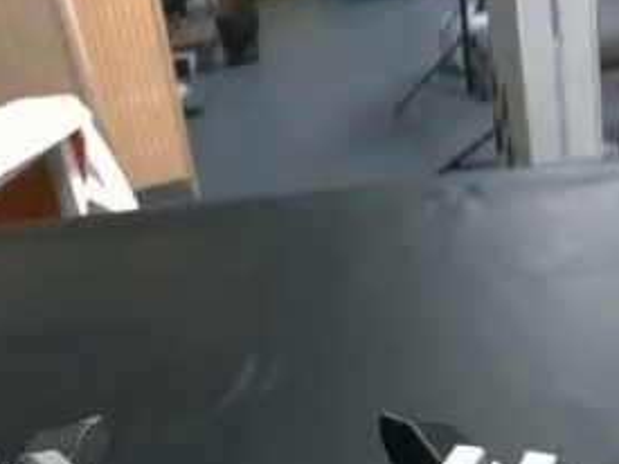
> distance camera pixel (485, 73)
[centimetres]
353.5 centimetres
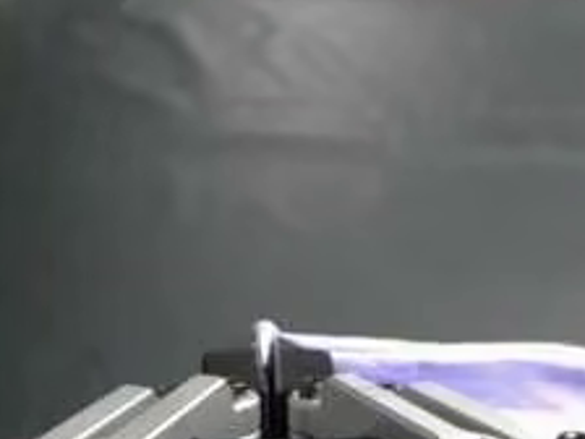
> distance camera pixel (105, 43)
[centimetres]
49.3 centimetres
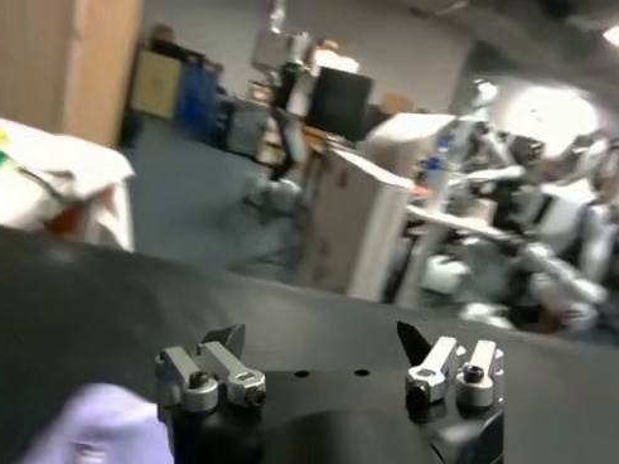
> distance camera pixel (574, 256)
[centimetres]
194.4 centimetres
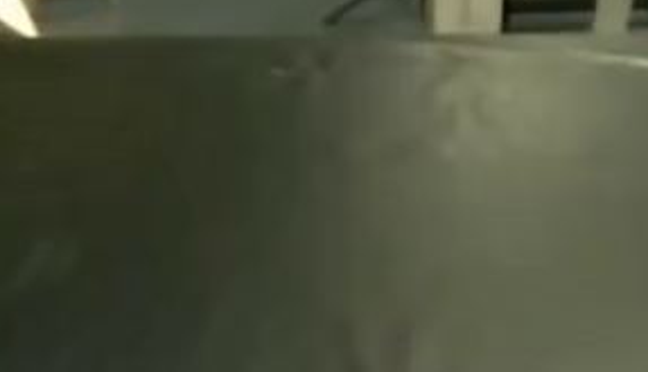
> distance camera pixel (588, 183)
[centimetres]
42.2 centimetres
